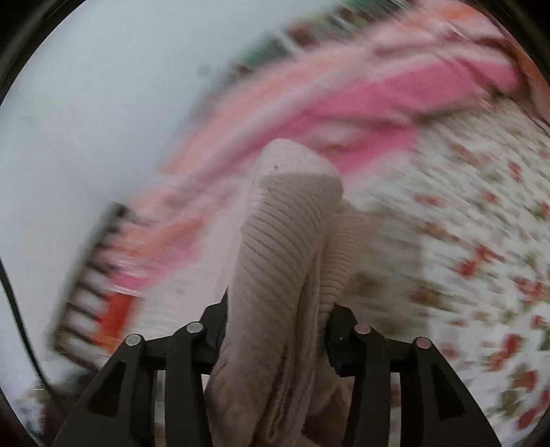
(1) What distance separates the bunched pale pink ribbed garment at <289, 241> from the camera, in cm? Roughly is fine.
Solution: ~8 cm.
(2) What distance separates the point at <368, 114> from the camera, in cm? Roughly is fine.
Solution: ~25 cm.
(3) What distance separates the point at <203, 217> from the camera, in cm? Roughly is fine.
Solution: ~48 cm.
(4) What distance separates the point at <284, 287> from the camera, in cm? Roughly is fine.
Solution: ~7 cm.
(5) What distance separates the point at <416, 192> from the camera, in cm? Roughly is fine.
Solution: ~22 cm.
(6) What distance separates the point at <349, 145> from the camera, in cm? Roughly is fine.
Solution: ~32 cm.
